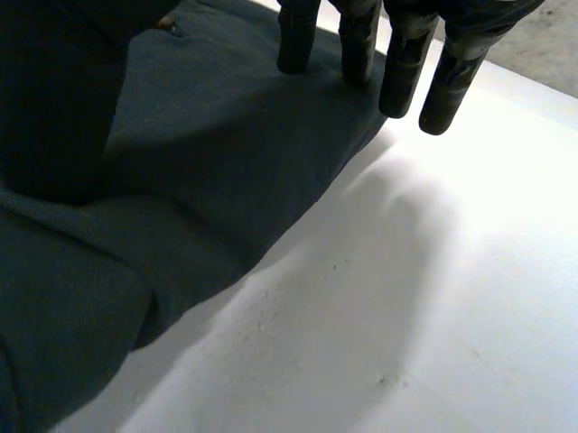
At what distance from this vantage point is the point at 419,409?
11.0 cm

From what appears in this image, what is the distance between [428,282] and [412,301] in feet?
0.050

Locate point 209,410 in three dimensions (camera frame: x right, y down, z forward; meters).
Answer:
(-0.021, 0.054, 0.096)

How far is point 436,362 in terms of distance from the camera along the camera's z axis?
0.123 metres

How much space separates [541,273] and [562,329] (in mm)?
32

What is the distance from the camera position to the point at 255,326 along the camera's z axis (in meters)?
0.118

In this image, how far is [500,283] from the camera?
160 millimetres

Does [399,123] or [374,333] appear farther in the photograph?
[399,123]

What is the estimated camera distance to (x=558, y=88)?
487 mm

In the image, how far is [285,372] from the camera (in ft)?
0.358

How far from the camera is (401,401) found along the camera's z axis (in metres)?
0.110

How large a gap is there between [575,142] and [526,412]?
0.317 meters

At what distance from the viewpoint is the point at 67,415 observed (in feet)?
0.279

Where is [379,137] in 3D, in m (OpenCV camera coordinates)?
(0.064, -0.052, 0.242)

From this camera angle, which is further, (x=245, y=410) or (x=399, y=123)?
(x=399, y=123)

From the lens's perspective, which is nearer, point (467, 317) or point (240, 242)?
point (240, 242)

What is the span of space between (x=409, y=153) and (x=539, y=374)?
5.68 inches
